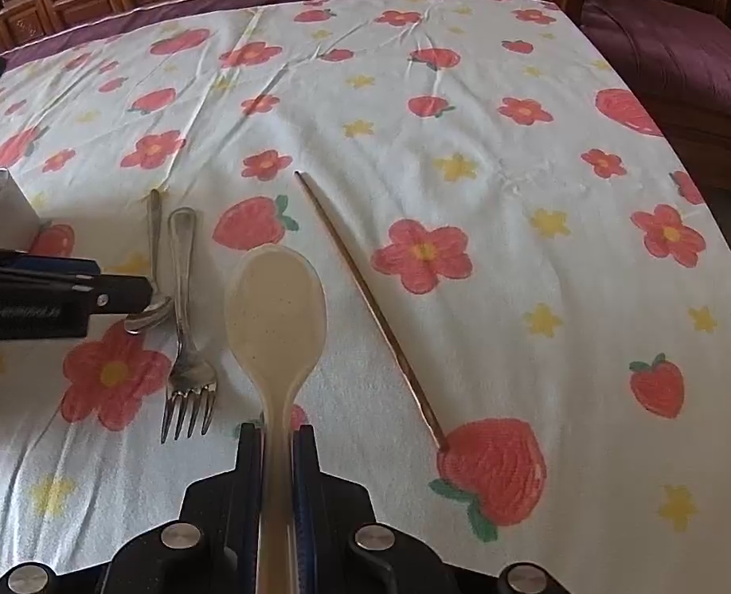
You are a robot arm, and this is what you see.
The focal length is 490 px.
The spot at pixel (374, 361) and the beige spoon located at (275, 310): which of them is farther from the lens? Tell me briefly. That's the spot at pixel (374, 361).
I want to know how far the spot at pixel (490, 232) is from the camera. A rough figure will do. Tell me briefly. Close to 28 cm.
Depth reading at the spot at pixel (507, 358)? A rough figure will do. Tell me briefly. Around 23 cm.
